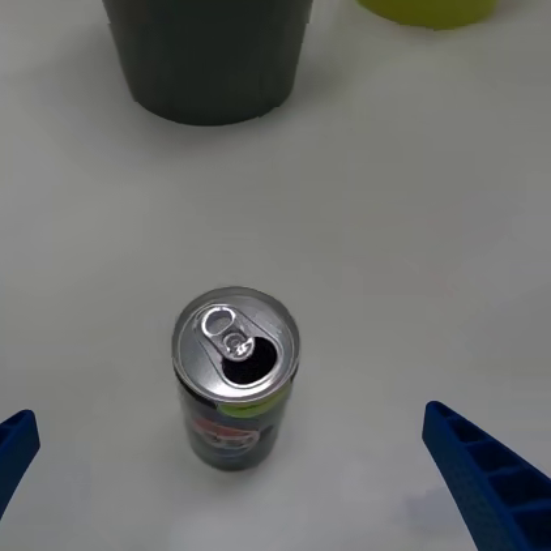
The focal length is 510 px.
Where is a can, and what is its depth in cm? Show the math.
Pixel: (236, 368)
Endpoints: (178, 378), (293, 378)
Size in pixels = 293 - 178 = 115 px
Physical size ~ 4.5 cm
Depth = focal length * physical size / size in pixels = 510 * 4.5 / 115 = 20.0 cm
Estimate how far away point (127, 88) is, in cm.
46.5
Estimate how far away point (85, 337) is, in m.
0.326
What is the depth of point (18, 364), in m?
0.316
